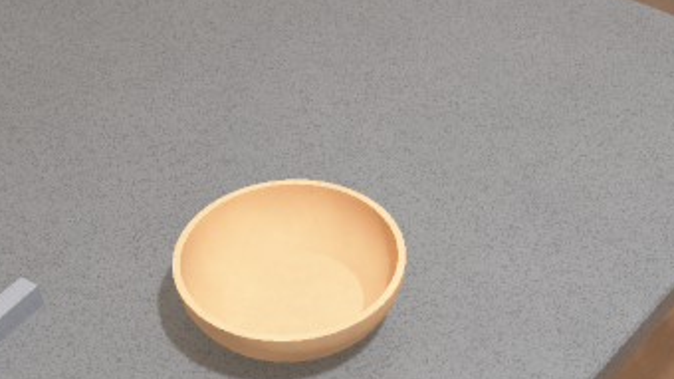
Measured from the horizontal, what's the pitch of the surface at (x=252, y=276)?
1 degree.

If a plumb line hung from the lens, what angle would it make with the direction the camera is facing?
50 degrees.

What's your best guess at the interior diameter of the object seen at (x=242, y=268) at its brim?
5 inches.

